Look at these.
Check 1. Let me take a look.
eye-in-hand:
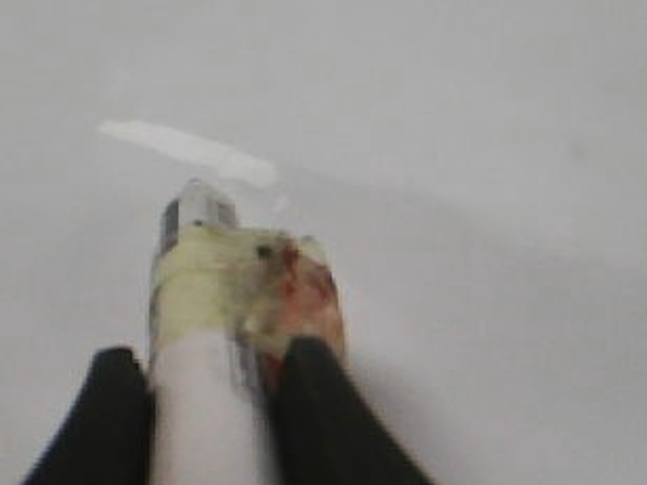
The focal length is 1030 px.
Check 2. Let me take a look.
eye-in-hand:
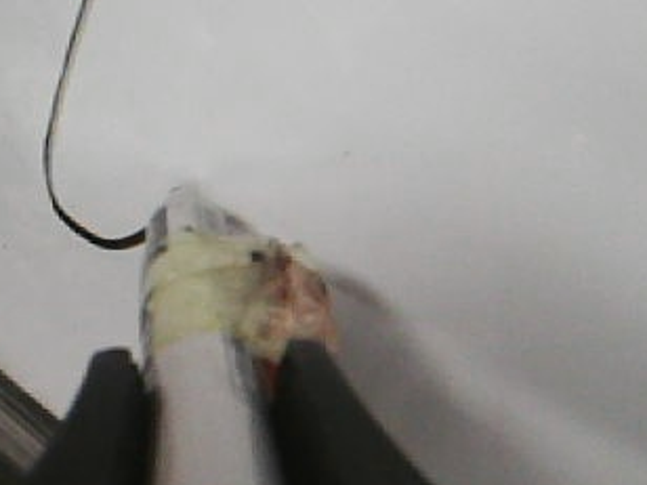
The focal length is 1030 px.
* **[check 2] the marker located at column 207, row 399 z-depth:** 101 mm
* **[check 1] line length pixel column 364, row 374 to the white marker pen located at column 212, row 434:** 126 mm
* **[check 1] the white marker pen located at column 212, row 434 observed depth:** 95 mm
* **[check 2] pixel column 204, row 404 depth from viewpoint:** 100 mm
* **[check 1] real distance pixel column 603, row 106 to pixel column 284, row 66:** 70 mm
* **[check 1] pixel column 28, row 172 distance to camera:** 268 mm
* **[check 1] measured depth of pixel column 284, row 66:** 230 mm
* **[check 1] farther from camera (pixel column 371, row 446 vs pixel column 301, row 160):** Pixel column 301, row 160
